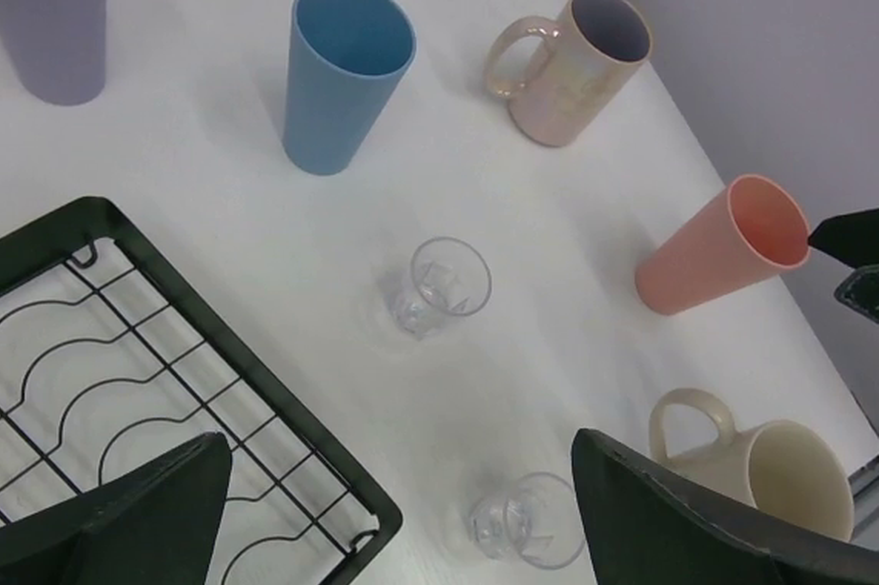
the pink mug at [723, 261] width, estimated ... 8cm
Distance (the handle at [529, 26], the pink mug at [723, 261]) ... 26cm
